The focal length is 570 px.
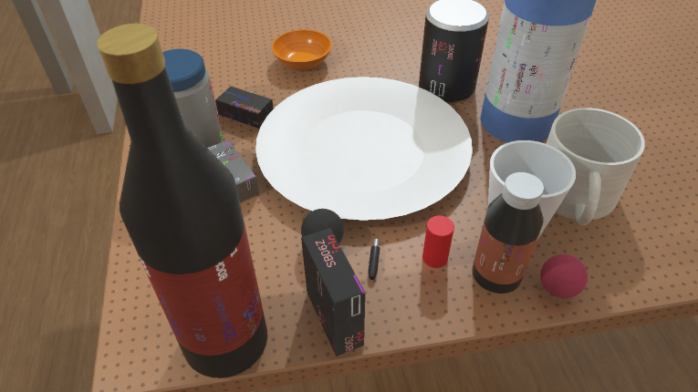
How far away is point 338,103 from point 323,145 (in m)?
0.08

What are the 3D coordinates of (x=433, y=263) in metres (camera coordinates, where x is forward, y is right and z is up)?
(0.550, 0.082, -0.065)

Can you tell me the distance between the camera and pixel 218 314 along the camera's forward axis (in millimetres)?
410

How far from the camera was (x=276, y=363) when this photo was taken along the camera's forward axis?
0.49 metres

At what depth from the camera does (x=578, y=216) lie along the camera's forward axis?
1.860ft

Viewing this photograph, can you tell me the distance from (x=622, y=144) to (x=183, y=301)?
46.6cm

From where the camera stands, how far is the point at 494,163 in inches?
21.54

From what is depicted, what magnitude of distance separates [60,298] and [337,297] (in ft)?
4.55

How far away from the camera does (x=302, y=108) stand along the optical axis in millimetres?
710

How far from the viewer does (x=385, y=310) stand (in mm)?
522

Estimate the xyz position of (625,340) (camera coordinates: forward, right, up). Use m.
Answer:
(1.462, 0.701, -0.367)

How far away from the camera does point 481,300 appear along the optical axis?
530 millimetres

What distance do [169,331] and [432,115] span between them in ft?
1.30

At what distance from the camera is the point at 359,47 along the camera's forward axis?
2.715 ft

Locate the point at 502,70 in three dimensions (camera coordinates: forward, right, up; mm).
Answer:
(630, 168, 138)

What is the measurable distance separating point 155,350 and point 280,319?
113 millimetres

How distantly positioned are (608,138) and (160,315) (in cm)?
48.9

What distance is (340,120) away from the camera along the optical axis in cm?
70.6
